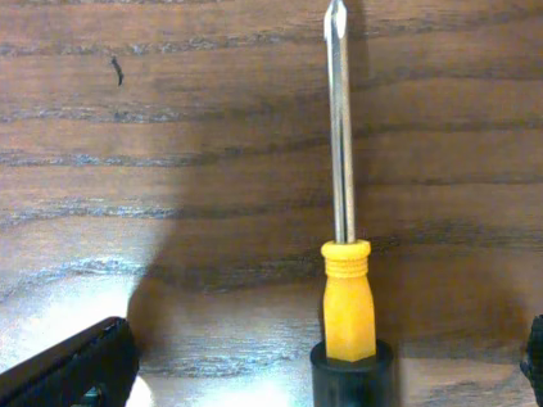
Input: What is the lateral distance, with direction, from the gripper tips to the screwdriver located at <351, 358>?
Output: right 0.6 cm
